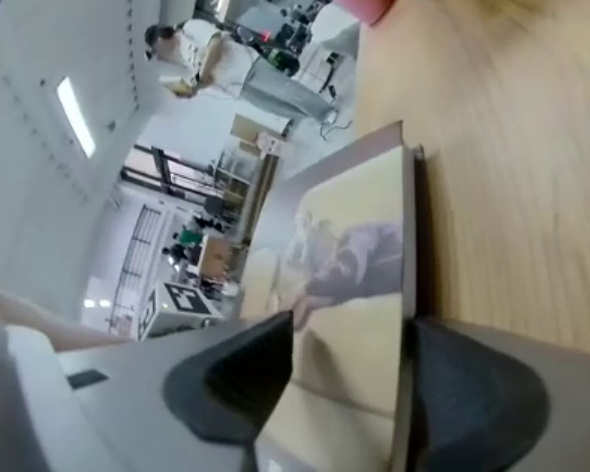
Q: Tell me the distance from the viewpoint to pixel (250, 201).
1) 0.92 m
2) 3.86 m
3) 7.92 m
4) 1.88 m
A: 2
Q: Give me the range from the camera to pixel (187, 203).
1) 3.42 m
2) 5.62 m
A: 2
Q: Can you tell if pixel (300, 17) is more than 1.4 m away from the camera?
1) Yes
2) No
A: 1
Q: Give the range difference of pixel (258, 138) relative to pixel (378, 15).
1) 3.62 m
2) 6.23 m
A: 1
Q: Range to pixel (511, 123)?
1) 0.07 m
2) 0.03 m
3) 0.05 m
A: 1
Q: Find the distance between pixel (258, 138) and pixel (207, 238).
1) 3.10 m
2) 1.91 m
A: 2
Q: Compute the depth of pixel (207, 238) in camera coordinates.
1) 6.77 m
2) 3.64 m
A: 2
